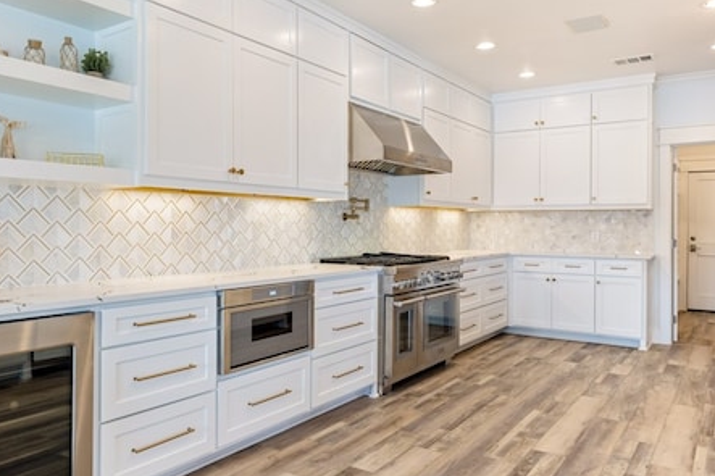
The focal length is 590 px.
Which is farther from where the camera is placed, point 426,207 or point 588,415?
point 426,207

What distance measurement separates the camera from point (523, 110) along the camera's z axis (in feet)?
20.9

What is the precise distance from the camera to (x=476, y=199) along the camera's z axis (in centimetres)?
619

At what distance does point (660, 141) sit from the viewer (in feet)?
19.7

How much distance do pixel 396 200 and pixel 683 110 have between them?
302cm

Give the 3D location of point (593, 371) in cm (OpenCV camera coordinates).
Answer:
(186, 106, 483)

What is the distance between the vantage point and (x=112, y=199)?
2911 millimetres

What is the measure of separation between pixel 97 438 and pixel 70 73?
151 centimetres

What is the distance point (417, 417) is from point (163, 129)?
224 centimetres

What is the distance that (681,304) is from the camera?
28.3ft

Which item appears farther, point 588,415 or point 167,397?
point 588,415

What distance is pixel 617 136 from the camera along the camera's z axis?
5909mm

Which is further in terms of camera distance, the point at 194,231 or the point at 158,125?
the point at 194,231

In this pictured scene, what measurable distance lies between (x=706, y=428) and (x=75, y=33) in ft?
13.3

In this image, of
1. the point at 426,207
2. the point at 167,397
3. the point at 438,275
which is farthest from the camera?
the point at 426,207

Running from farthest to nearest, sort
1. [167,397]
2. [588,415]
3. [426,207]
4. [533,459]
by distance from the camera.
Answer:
[426,207] > [588,415] > [533,459] > [167,397]

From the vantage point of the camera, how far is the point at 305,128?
3.71 metres

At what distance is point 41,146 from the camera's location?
2.62 meters

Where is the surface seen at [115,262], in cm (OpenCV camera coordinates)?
(-124, 12, 292)

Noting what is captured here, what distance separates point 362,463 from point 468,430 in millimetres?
801

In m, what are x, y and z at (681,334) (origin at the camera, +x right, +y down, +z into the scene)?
(3.51, 1.05, 6.66)

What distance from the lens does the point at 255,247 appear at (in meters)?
3.81

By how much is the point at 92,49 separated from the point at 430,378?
10.6ft
